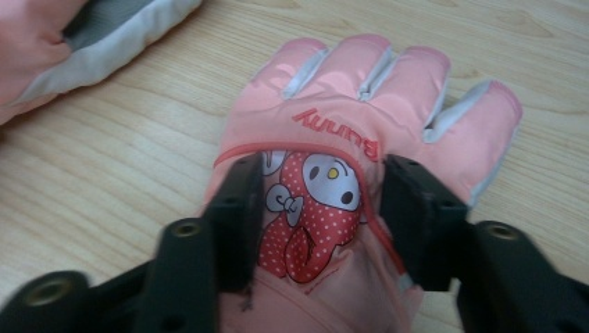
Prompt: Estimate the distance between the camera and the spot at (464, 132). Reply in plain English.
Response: Depth: 110 mm.

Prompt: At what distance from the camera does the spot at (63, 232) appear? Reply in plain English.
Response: Close to 117 mm.

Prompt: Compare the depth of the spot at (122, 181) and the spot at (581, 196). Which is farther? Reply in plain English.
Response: The spot at (581, 196), I'd say.

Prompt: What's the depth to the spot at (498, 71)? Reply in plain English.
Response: About 182 mm.

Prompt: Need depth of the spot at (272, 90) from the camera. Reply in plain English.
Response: I'd estimate 126 mm.

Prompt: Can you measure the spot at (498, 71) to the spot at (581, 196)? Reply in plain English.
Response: I get 82 mm.

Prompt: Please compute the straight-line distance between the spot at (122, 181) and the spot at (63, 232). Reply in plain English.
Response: It's about 28 mm.

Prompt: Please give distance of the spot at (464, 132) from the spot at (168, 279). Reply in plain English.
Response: About 108 mm apart.

